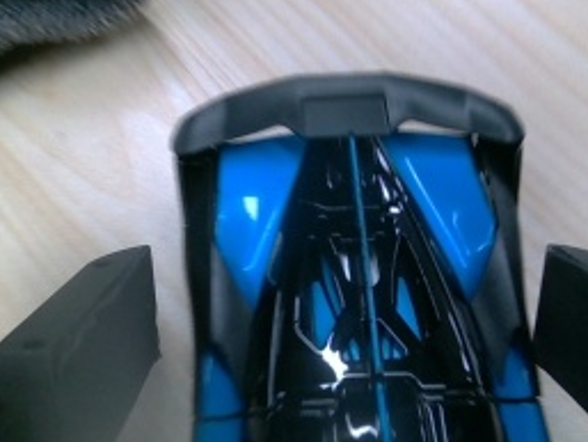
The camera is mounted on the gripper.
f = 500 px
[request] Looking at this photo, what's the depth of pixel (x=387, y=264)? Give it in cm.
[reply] 8.8cm
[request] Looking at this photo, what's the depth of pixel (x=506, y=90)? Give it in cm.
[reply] 14.2cm
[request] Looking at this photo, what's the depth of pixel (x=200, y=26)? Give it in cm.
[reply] 15.1cm
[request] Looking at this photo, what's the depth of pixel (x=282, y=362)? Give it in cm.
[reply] 8.2cm
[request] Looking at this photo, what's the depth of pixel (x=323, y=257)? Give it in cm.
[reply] 8.9cm
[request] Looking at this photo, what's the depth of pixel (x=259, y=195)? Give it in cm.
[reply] 9.5cm
